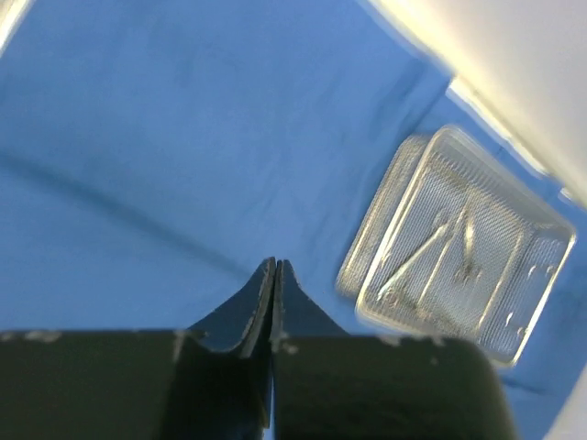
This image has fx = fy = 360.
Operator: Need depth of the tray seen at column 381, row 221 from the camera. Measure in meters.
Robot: Approximately 0.439 m
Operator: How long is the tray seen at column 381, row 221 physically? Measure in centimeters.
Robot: Approximately 22.5 cm
